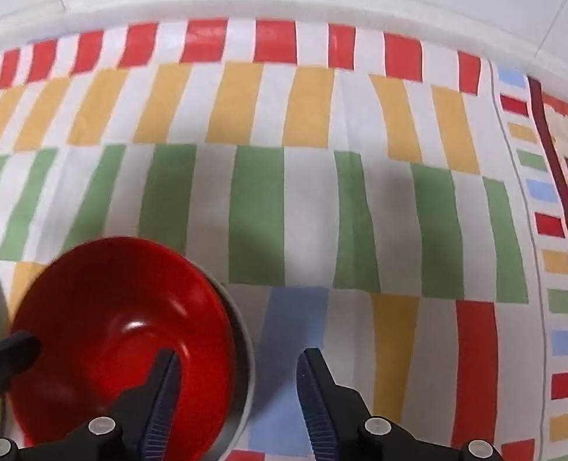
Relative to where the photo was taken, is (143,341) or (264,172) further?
(264,172)

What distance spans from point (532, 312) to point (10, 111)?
21.96 inches

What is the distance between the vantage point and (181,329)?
0.615 ft

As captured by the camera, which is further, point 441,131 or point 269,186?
point 441,131

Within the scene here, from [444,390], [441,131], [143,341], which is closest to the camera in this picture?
[143,341]

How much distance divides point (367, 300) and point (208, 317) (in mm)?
119

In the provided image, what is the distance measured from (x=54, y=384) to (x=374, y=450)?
0.566ft

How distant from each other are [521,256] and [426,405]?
0.505ft

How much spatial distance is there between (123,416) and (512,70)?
0.48 meters

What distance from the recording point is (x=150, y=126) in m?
0.29

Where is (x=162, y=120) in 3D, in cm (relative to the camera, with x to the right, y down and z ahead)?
(-10.5, -10.0, 29.6)

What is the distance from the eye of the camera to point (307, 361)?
106 mm

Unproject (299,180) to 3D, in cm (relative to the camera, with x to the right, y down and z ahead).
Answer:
(1.2, -3.8, 27.5)

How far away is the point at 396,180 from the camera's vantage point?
28.1 cm

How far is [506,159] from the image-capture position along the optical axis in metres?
0.30

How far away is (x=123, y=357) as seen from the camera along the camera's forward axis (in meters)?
0.19

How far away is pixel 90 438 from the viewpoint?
2.46 inches

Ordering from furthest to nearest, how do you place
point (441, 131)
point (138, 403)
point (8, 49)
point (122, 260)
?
point (8, 49) → point (441, 131) → point (122, 260) → point (138, 403)

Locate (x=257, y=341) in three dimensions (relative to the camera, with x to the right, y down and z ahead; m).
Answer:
(-0.016, 0.071, 0.223)

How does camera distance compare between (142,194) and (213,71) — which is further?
(213,71)

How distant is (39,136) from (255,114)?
8.47 inches

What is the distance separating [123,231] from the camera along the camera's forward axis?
25.1cm

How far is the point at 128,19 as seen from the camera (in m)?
0.34
